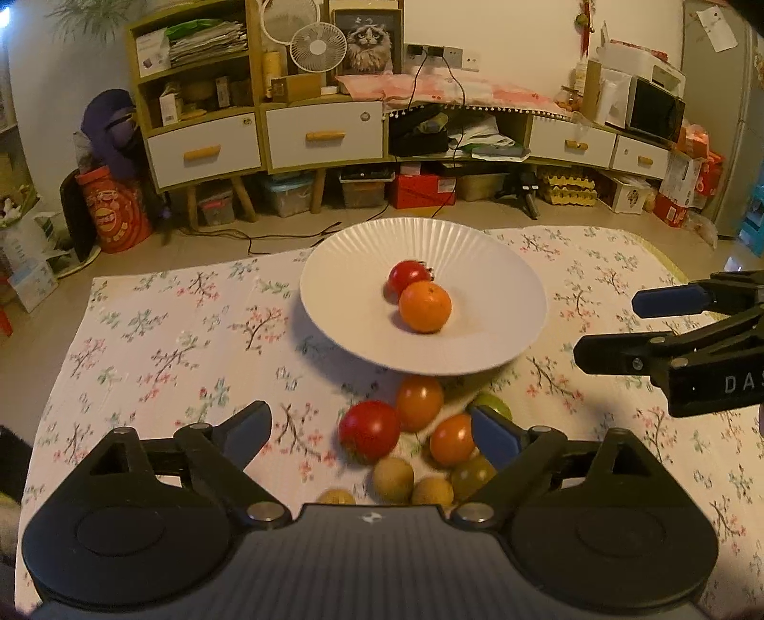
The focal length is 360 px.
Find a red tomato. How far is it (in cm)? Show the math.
Pixel: (408, 277)
Edges: (386, 287), (424, 265)
Span in pixels = √((424 - 386)² + (287 - 265)²) = 44 px
Actual span ≈ 3.9 cm
Depth = focal length × actual span / span in pixels = 360 × 3.9 / 44 = 31.9 cm
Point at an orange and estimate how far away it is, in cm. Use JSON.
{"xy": [425, 306], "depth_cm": 27.6}
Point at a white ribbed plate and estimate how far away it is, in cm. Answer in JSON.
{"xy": [334, 305], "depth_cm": 28.2}
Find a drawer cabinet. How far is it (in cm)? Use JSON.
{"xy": [325, 136], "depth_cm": 96.3}
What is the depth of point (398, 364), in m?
0.23
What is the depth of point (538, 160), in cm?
112.5
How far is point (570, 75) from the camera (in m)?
1.10
